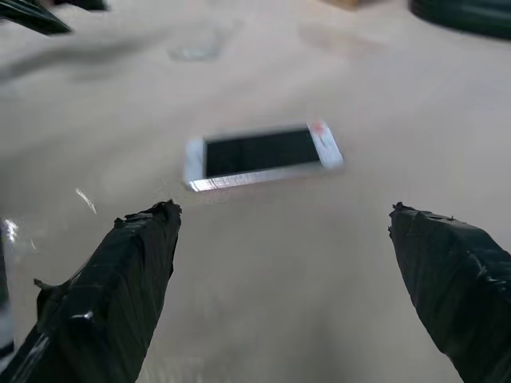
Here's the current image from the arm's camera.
> Along its longest axis, how long is the phone seen at <263, 155>? (in centimeters)
12.2 cm
> depth of the phone seen at <263, 155>
(in centimeters)
24.7 cm
